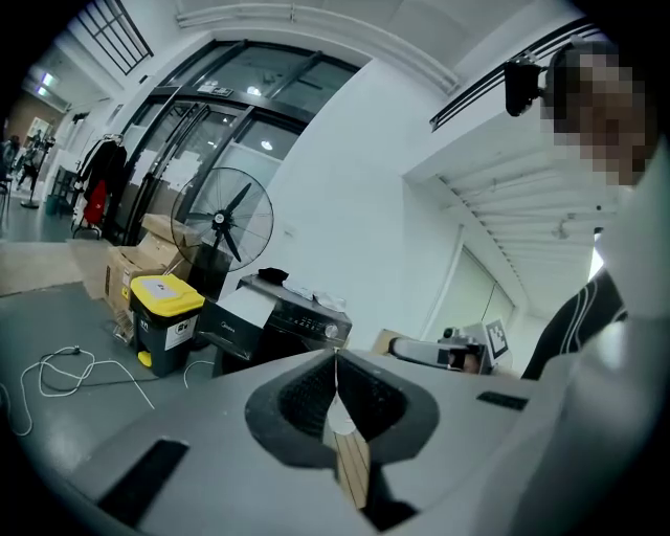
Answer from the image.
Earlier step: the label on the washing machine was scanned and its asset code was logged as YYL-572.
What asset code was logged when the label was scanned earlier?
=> YYL-572
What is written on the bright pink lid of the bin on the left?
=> The bin's lid is yellow, not pink.
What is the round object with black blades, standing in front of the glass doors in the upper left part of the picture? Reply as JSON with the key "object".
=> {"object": "fan"}
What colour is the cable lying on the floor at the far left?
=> The cable lying on the floor is white.
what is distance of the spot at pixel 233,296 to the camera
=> approximately 1.9 ft
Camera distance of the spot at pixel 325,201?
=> approximately 4.8 ft
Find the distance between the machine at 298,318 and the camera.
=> approximately 2.3 ft
